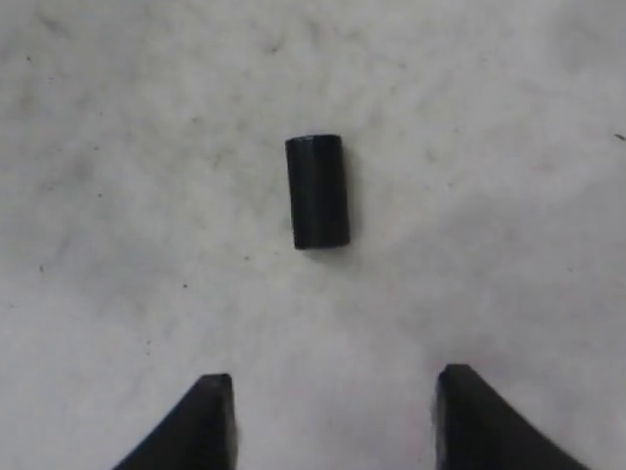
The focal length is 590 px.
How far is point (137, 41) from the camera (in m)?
0.204
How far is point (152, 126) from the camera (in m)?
0.204
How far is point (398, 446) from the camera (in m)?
0.198
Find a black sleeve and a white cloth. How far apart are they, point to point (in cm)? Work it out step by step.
Black sleeve: pixel (318, 191), depth ≈ 18.6 cm
White cloth: pixel (546, 153), depth ≈ 19.3 cm
Offset across the image ≈ 7.5 cm
Depth offset = 19.3 - 18.6 = 0.7 cm
Straight-line distance = sqrt(offset across the image^2 + depth offset^2) = sqrt(7.5^2 + 0.7^2) = 7.5 cm
